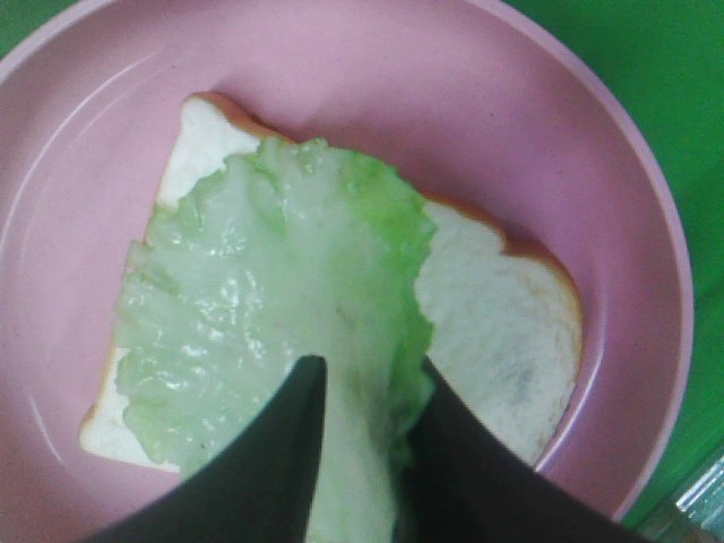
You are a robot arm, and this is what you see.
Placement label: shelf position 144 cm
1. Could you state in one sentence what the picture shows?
The picture shows a dark gripper at a piece of lettuce lying over a slice of bread in a pink dish.
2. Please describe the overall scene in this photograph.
A slice of white bread lies in a round pink dish, with a piece of pale green lettuce covering part of it. Dark, blurred gripper fingers reach in from the bottom edge over the lettuce. The dish rests on a green surface.
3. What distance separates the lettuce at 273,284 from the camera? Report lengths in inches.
Approximately 4.8 inches.
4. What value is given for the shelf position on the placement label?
144 cm
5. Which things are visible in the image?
A pink dish, a slice of bread, a piece of lettuce, dark gripper fingers and a green surface are visible.
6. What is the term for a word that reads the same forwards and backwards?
Such a word is called a palindrome.
